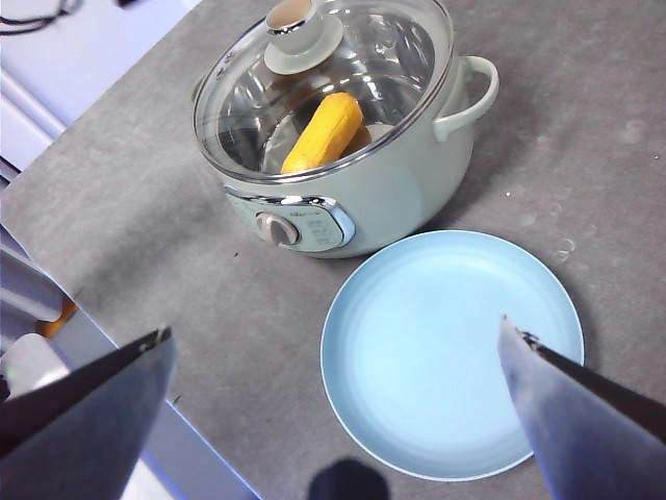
Operator: What's the knob's width in millimeters? No need to be exact.
Robot: 39 mm
Operator: Estimate how far from the lens the yellow corn at 336,120 is. [millimeters] No need to be exact.
Robot: 448 mm
Operator: How far off is the knob at 276,229 from the plate at 414,384 in millimeters? No need to be exact.
Robot: 169 mm
Operator: Please report the distance between the lens and the plate. [millimeters] No need to be exact.
Robot: 372 mm
